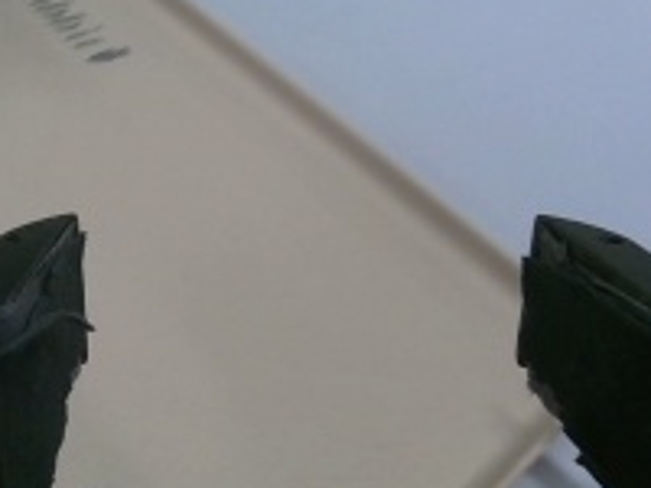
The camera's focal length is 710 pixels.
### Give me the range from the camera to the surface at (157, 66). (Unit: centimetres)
32.9 cm.

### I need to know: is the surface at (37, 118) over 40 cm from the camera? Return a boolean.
False

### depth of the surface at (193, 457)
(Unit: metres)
Roughly 0.233 m from the viewpoint.

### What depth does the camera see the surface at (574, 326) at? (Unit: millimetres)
Roughly 91 mm.

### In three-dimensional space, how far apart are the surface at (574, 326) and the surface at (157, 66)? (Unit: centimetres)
Estimated: 27.9 cm.

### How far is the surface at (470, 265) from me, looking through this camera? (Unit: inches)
The surface at (470, 265) sits about 11.2 in away.

